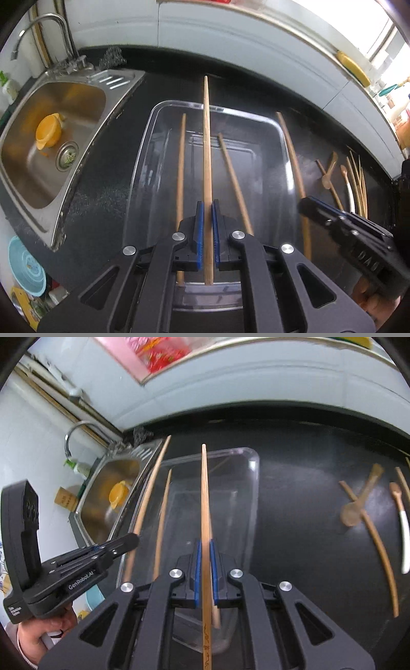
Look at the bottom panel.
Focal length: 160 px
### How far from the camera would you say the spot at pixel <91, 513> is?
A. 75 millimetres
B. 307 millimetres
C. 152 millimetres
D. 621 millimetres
D

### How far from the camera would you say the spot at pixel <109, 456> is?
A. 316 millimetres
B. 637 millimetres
B

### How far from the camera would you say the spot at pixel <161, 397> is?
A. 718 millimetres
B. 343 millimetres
B

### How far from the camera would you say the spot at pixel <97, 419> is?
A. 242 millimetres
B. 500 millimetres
B

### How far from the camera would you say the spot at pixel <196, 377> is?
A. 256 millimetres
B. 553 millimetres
A

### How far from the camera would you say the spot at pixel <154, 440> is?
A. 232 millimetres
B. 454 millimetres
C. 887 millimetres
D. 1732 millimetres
B

